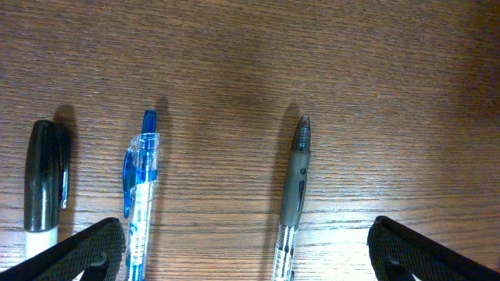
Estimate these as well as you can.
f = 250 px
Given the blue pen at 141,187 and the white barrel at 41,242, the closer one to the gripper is the blue pen.
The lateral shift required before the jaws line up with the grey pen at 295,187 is 0.023 m right.
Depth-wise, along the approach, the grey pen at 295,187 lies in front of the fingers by 0.032 m.
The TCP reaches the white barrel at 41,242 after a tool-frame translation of 0.096 m left, 0.022 m down and 0.013 m forward.
